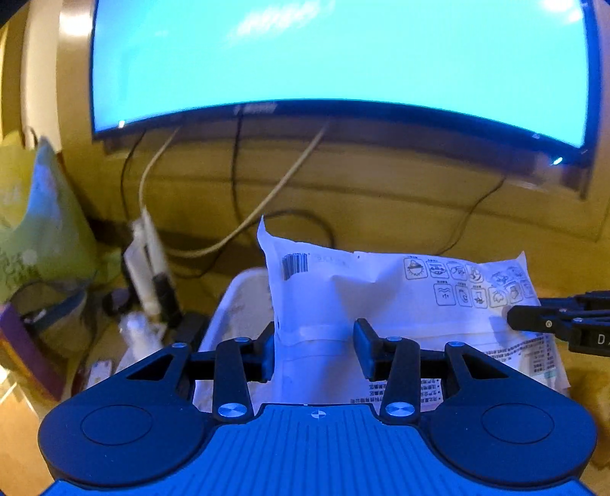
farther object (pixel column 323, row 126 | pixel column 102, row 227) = Pixel column 102, row 227
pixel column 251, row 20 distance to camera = 0.275 meters
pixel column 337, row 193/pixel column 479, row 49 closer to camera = Pixel column 479, row 49
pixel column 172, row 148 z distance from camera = 0.469 meters
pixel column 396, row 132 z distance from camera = 0.352 meters
